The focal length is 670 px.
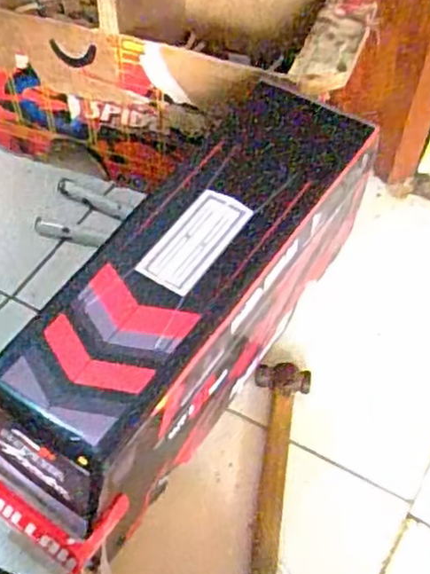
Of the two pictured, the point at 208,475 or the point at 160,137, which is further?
the point at 160,137

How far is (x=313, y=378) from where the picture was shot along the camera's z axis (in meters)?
0.575

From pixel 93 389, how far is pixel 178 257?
0.105m

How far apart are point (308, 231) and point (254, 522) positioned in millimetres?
222

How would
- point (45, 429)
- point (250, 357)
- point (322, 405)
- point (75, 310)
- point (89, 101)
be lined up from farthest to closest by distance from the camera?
point (89, 101), point (322, 405), point (250, 357), point (75, 310), point (45, 429)

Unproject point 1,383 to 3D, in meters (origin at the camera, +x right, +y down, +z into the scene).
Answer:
(-0.126, 0.057, 0.388)

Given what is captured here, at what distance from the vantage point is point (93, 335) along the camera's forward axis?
408mm

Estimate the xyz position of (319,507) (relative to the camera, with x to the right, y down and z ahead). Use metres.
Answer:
(0.081, 0.170, 0.515)

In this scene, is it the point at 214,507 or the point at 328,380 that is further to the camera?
the point at 328,380

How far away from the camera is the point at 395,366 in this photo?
601 millimetres

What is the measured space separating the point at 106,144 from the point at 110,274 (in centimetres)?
28.6

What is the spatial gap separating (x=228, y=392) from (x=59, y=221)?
28.2 centimetres

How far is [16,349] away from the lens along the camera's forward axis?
405 millimetres

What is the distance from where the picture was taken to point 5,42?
0.632 metres

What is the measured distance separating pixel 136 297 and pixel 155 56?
0.255 m

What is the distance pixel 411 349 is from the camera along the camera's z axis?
0.614 meters

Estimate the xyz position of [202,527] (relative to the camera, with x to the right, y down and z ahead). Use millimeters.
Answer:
(-9, 183, 501)

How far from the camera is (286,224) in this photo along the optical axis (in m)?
0.448

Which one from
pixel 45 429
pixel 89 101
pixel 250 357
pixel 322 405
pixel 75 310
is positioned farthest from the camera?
pixel 89 101

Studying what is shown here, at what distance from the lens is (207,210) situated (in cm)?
45.9

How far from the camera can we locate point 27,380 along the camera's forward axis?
0.394m

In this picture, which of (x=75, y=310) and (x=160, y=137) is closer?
(x=75, y=310)
